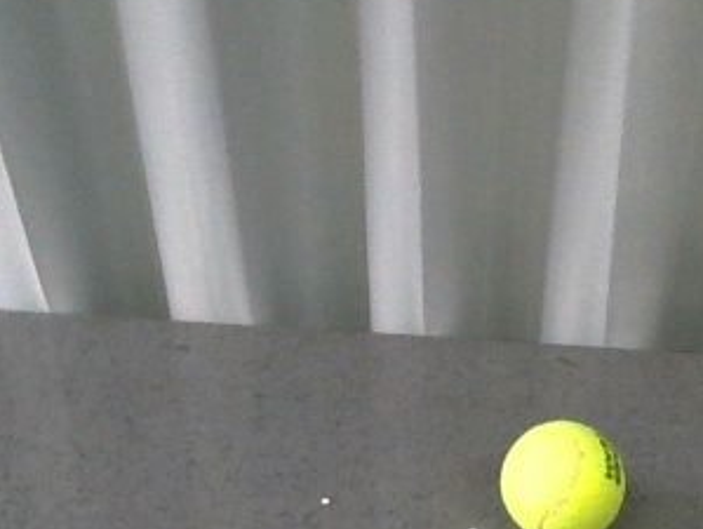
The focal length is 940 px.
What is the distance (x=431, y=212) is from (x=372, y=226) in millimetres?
51

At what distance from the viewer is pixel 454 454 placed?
22.81 inches

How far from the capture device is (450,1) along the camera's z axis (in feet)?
2.03

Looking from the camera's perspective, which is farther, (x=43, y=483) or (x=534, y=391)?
(x=534, y=391)

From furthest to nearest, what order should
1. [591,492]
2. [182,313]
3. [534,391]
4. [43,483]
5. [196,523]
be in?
1. [182,313]
2. [534,391]
3. [43,483]
4. [196,523]
5. [591,492]

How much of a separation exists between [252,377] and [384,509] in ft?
0.58

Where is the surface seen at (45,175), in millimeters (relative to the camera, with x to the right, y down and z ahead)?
(-219, -62, 734)

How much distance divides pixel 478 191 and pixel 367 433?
196mm

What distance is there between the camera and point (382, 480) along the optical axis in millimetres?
559

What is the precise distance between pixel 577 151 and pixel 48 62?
372 mm

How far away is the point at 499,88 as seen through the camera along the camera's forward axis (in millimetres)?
650

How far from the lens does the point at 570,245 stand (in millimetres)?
675

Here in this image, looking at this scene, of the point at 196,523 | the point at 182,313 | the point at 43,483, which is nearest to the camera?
the point at 196,523

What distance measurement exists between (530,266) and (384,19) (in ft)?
0.67

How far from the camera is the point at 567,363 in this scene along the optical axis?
0.68 metres

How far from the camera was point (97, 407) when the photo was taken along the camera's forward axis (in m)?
0.65

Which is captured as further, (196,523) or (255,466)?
(255,466)

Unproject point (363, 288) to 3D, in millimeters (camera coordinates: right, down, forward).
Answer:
(10, 19, 741)

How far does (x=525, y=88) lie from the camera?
645 millimetres

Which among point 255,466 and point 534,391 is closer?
point 255,466

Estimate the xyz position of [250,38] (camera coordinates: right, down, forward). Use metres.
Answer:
(-0.064, -0.148, 0.663)

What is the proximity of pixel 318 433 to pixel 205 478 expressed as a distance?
79mm

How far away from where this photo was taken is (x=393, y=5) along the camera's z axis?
61.9 cm
